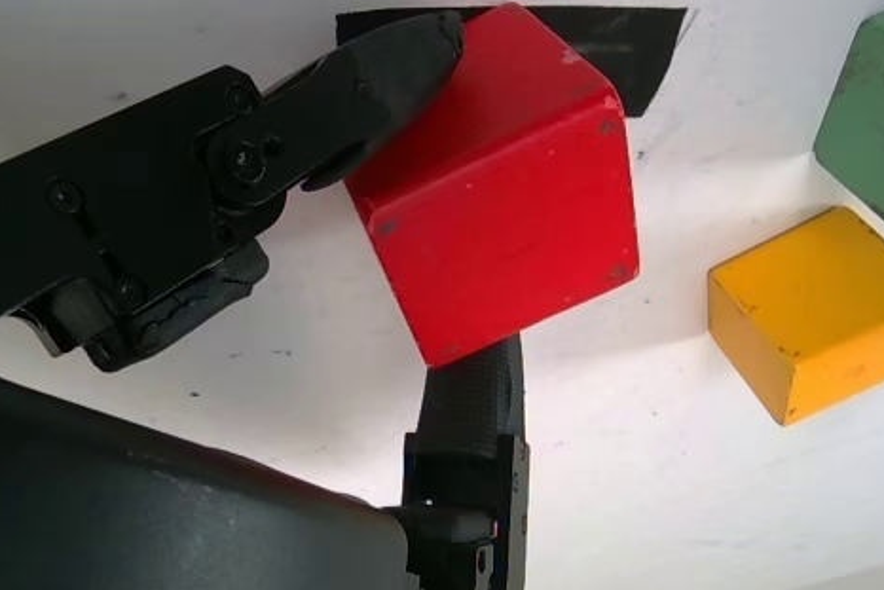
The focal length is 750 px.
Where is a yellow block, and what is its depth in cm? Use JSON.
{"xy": [820, 313], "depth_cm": 23.9}
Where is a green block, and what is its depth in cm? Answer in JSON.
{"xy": [875, 143], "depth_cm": 20.6}
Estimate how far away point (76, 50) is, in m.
0.141
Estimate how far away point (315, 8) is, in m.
0.150
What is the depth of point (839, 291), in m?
0.241
